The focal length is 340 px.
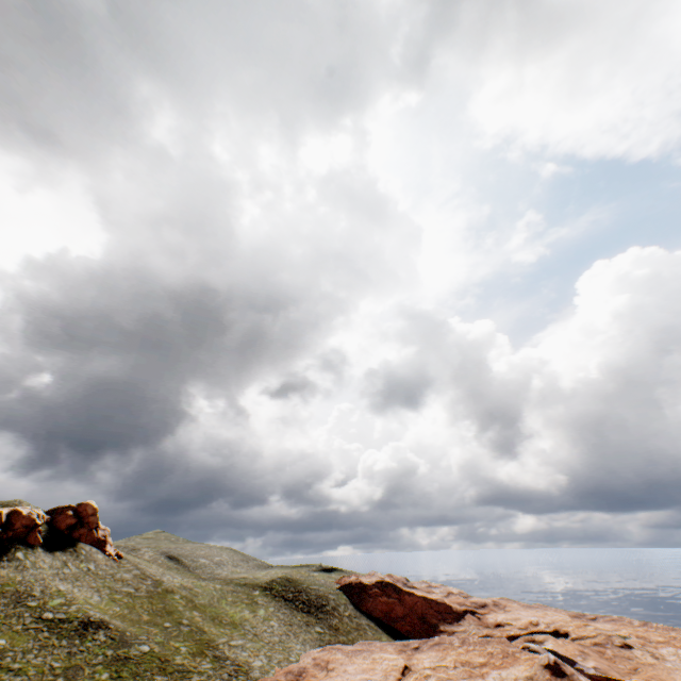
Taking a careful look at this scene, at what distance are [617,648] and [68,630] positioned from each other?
259ft

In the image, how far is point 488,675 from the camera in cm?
4475

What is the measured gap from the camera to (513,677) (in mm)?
43750

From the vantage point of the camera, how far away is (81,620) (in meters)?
42.7

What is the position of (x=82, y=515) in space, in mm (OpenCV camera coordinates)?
(-47742, 32386, 63000)

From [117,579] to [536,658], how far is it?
64.5 metres

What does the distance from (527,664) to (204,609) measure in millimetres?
47932

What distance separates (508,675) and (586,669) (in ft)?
39.0

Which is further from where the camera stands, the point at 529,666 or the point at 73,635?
the point at 529,666

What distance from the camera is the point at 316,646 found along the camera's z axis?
5162 centimetres

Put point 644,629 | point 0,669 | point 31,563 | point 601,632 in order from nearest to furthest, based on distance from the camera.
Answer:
point 0,669, point 31,563, point 601,632, point 644,629

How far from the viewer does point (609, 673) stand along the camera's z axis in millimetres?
46281

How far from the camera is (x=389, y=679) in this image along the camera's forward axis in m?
41.9

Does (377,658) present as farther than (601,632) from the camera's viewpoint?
No

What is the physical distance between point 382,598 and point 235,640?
108ft

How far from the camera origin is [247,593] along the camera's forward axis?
6412 centimetres

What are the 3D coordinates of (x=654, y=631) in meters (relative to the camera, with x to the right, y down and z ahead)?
(62.97, 58.28, 68.19)

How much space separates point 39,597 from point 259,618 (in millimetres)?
30571

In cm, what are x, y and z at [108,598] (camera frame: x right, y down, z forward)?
(-3391, 3763, 4966)

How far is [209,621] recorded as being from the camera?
5088 centimetres

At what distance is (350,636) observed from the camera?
56.2 metres

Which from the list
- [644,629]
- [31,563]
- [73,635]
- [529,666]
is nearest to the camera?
[73,635]

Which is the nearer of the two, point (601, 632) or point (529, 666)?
point (529, 666)
